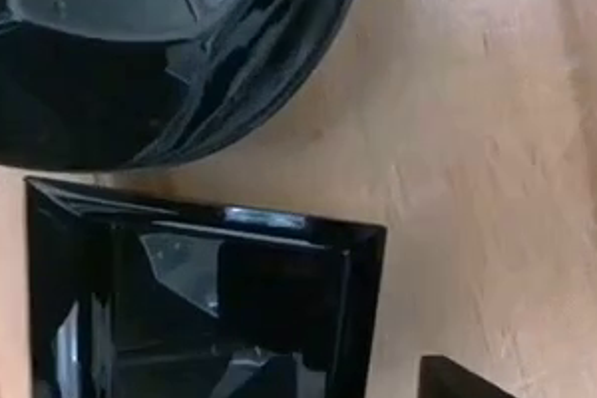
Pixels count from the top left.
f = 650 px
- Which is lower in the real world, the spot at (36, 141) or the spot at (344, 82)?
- the spot at (344, 82)
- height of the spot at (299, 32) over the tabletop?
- about 2.2 cm
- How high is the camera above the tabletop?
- about 10.9 cm
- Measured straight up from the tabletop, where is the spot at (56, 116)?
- about 2.3 cm
